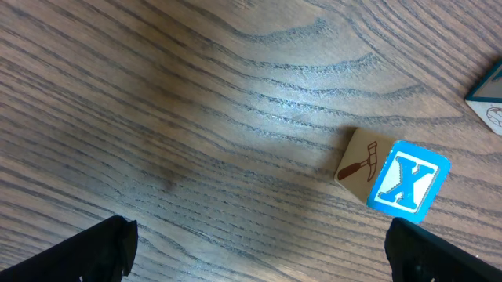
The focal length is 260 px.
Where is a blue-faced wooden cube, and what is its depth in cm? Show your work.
Pixel: (391, 171)
Edges: (377, 209), (405, 141)
Apparent size = √((405 − 377)² + (209 − 141)²) = 74 px
Real size ≈ 3.0 cm
Depth = focal length × real size ÷ apparent size = 260 × 3.0 ÷ 74 = 10.5 cm
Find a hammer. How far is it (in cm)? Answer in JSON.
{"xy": [349, 171], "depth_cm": 12.4}
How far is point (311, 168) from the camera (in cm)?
13.2
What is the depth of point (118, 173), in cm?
12.0
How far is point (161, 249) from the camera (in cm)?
13.1
